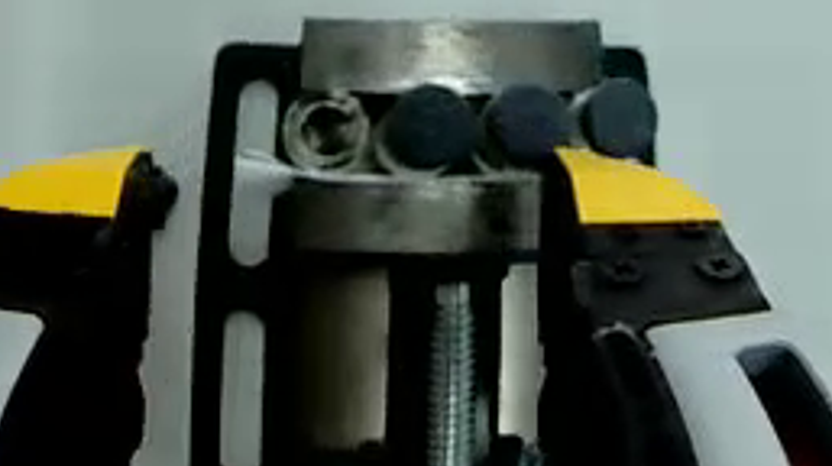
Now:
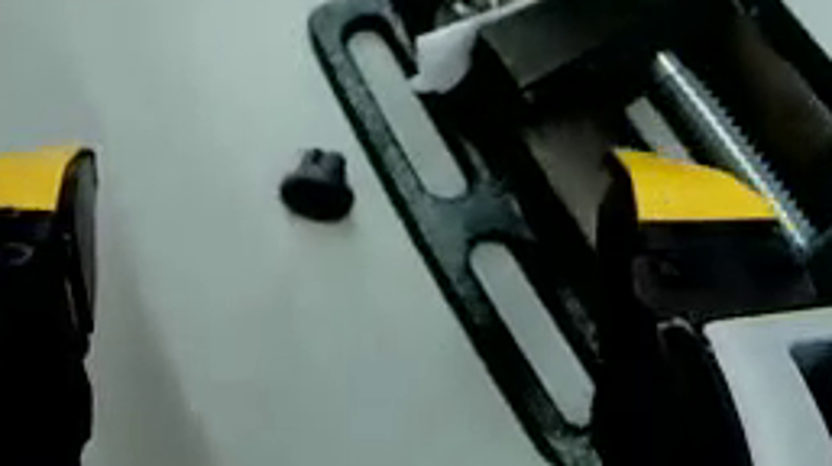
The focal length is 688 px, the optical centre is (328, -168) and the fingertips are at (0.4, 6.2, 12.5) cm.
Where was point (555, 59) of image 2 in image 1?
[342, 242]
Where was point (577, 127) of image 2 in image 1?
[345, 292]
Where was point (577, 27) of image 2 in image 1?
[374, 230]
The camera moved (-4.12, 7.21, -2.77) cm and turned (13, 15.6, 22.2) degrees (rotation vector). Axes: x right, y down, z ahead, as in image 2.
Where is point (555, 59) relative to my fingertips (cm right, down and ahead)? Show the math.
In image 1: (342, 242)
Lens distortion: too large to triangulate
Estimated depth ≈ 14.4 cm
Right of the camera ≈ 5.1 cm
Down from the camera ≈ 5.1 cm
From the fingertips = (right, down, depth) - fingertips = (5.1, 5.1, 14.4) - (0.4, 6.2, 12.5) = (4.7, -1.1, 1.9) cm
Between the fingers? no
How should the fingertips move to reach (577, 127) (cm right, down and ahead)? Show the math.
In image 1: (345, 292)
Lens distortion: too large to triangulate
Estimated depth ≈ 14.8 cm
Right of the camera ≈ 6.0 cm
Down from the camera ≈ 7.2 cm
From the fingertips = (right, down, depth) - fingertips = (6.0, 7.2, 14.8) - (0.4, 6.2, 12.5) = (5.6, 1.0, 2.3) cm
Between the fingers? no
